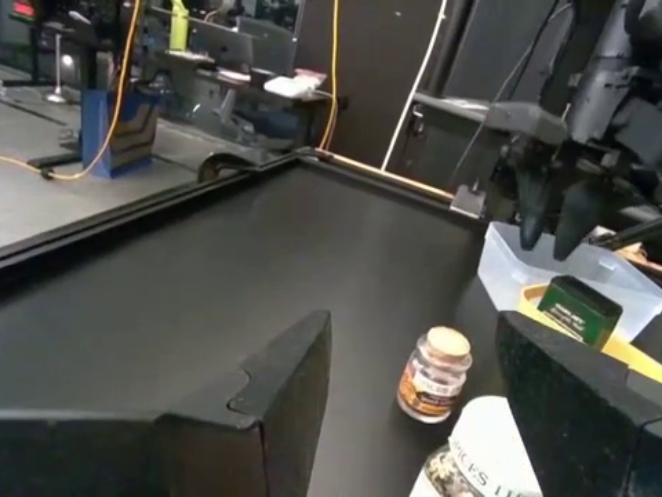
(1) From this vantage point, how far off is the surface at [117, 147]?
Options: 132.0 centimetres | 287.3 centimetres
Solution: 287.3 centimetres
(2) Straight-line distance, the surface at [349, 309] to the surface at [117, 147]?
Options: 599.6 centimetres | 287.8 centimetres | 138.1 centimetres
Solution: 287.8 centimetres
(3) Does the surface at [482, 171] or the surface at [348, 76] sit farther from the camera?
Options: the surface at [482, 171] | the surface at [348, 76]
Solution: the surface at [348, 76]
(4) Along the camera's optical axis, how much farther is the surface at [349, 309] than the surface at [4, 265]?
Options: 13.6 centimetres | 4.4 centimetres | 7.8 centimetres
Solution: 7.8 centimetres
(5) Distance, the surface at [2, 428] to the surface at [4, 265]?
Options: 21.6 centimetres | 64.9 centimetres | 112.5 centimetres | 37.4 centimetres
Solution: 37.4 centimetres
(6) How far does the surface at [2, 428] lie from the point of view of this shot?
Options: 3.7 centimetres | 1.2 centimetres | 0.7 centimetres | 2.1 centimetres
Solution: 3.7 centimetres
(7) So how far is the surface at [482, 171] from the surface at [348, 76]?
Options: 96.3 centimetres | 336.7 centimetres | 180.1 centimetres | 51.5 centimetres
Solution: 180.1 centimetres
